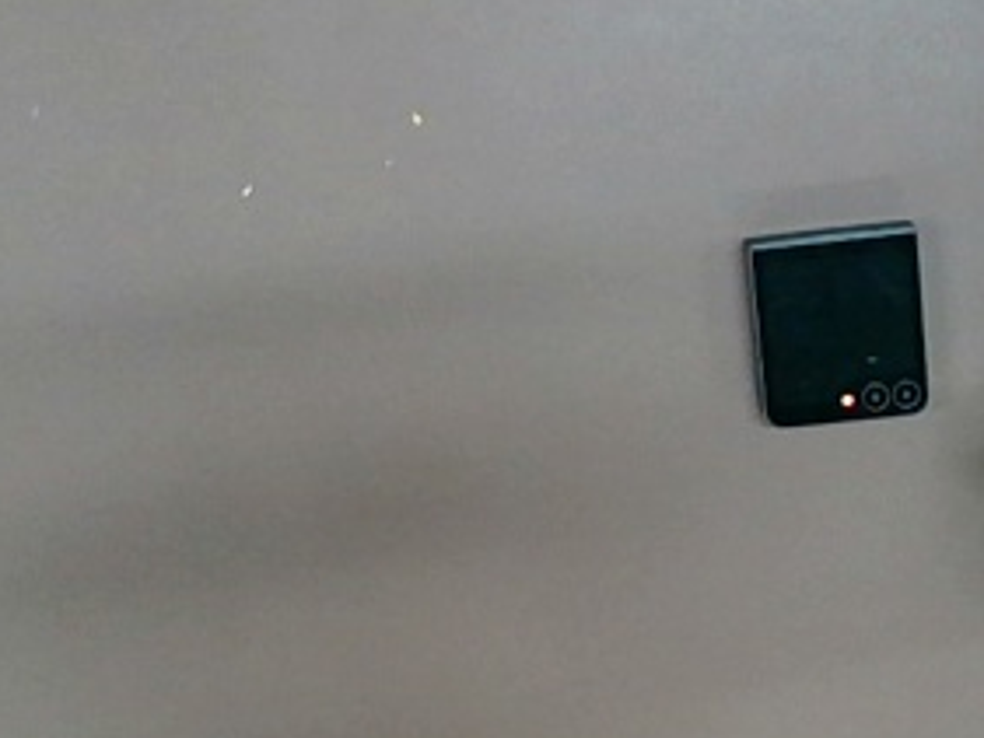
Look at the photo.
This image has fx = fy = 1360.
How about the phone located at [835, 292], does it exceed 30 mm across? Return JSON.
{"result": true}
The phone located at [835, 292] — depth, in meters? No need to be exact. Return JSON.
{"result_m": 0.59}
